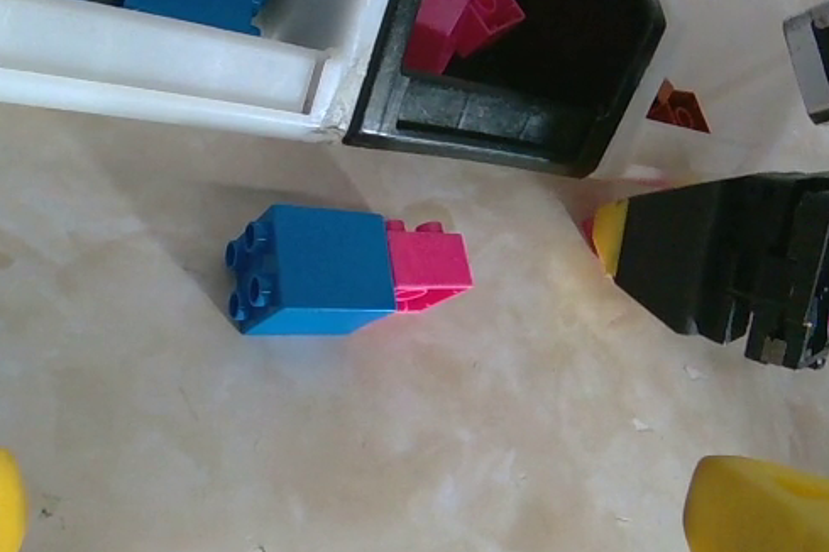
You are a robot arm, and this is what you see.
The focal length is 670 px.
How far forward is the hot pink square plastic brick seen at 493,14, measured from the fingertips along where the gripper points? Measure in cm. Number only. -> 24.2
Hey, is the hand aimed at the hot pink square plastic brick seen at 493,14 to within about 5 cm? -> no
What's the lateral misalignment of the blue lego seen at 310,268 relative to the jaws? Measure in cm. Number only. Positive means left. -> +1.3
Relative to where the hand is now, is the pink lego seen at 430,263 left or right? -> right
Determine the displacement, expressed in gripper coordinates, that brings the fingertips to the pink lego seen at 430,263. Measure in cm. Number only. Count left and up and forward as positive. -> -2.4, -2.8, +12.1
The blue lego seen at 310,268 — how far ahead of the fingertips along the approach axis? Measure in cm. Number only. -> 9.9
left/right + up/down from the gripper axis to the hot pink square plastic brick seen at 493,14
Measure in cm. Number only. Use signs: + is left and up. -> -6.2, +3.4
